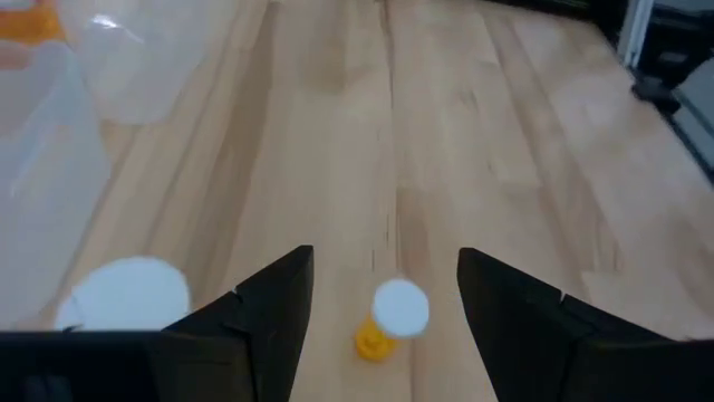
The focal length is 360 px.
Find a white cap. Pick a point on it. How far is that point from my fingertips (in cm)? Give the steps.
Where the fingertips would meet: at (392, 268), depth ≈ 11.0 cm
White cap: at (399, 306), depth ≈ 16.6 cm
Forward = object depth - fingertip depth = 16.6 - 11.0 = 5.6 cm
Right of the fingertips ≈ 0.9 cm
Down from the fingertips ≈ 2.8 cm
Straight-line distance = √(forward² + right² + down²) = √(5.6² + 0.9² + 2.8²) = 6.3 cm
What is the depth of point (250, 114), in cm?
30.4
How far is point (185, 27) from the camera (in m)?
0.357
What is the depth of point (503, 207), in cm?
29.9
